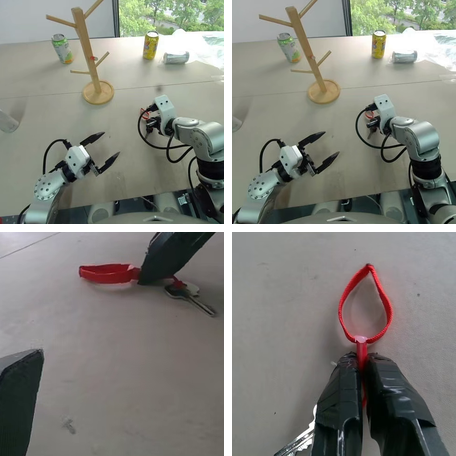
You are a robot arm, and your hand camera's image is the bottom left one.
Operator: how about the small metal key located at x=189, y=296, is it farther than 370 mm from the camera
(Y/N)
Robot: N
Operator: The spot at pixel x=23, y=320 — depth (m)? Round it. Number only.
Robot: 0.23
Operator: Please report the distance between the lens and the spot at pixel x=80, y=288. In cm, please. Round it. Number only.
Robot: 27
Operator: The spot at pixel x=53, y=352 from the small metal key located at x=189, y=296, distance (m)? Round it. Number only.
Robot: 0.11
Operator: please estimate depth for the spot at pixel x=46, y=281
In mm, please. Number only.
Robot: 285
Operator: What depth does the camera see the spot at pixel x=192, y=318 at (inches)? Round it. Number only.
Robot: 8
